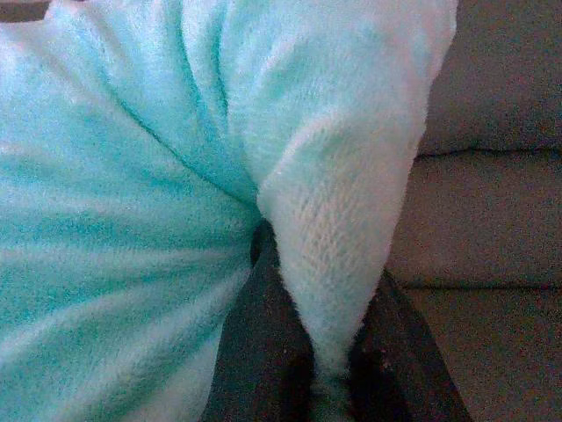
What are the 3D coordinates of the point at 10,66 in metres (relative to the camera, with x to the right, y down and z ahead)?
(-0.072, -0.038, 0.095)

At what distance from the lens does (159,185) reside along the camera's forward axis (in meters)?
0.09

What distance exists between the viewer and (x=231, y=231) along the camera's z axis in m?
0.10

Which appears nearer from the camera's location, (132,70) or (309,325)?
(309,325)

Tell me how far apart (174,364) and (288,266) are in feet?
0.13

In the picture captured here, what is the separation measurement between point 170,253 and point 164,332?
0.75 inches

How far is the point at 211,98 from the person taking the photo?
8.5 centimetres

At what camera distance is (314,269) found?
5.9 centimetres

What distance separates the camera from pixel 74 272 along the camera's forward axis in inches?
3.10

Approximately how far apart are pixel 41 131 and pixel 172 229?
1.62 inches

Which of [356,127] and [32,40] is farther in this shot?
[32,40]

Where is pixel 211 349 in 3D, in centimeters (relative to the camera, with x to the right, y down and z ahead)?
(-1.7, 3.4, 8.5)

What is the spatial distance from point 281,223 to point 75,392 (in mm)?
51

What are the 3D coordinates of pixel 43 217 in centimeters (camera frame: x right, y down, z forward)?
(-5.5, 0.2, 8.2)

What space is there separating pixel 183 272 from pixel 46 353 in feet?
0.11

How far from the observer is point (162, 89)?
3.53 inches

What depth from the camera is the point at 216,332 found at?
0.288 feet

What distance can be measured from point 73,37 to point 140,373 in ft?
0.29

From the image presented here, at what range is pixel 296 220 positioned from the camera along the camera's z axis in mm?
61

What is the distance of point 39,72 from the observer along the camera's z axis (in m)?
0.09

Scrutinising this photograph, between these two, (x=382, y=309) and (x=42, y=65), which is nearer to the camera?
(x=382, y=309)
